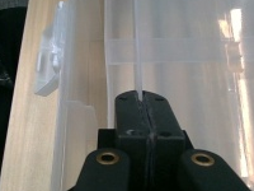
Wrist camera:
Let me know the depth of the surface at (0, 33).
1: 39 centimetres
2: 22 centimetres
1
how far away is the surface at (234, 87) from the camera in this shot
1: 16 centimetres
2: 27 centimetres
2
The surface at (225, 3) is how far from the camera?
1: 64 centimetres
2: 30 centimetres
2
